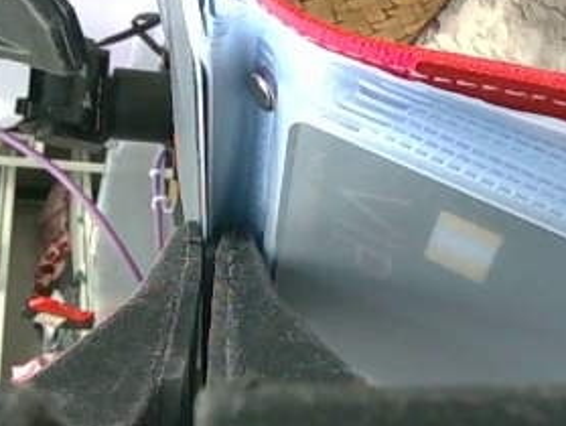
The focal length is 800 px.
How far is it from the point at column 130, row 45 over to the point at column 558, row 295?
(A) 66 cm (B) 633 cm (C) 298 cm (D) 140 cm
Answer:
A
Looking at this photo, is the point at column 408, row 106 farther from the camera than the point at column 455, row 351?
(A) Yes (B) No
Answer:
B
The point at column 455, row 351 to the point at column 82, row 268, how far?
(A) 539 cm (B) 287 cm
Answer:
B
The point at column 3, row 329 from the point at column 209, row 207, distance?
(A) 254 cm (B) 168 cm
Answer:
A
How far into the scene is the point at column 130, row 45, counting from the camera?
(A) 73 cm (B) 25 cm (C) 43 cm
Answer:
A
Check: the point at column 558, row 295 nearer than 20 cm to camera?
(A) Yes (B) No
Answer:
A
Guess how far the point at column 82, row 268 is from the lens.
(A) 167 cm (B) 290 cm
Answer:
B
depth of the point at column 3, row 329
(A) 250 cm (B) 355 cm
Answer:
A
